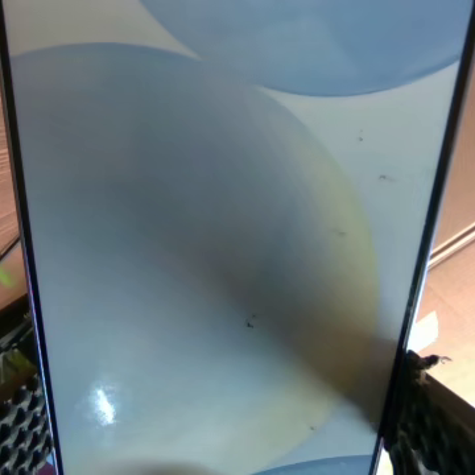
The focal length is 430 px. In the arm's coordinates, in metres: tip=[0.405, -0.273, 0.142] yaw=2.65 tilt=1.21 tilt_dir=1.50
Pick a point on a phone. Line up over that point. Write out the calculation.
Phone: at (231, 126)
Spot straight below the gripper: (197, 389)
Offset right in the picture ≈ 0.039 m
Offset up in the picture ≈ 0.031 m
Picture right, in the arm's axes = (cos(yaw), sin(yaw)) = (cos(2.65), sin(2.65)) = (-0.882, 0.472)
Picture up, in the arm's axes = (-sin(yaw), cos(yaw)) = (-0.472, -0.882)
Move = offset right × picture right + offset up × picture up = 0.039 × (-0.882, 0.472) + 0.031 × (-0.472, -0.882) = (-0.049, -0.009) m
Target = tip + move = (0.405, -0.273) + (-0.049, -0.009) = (0.356, -0.282) m
Distance to move = √((-0.049)² + (-0.009)²) = 0.050 m
Lined up already (within 0.02 m)? 0.050 ≥ 0.02, so no
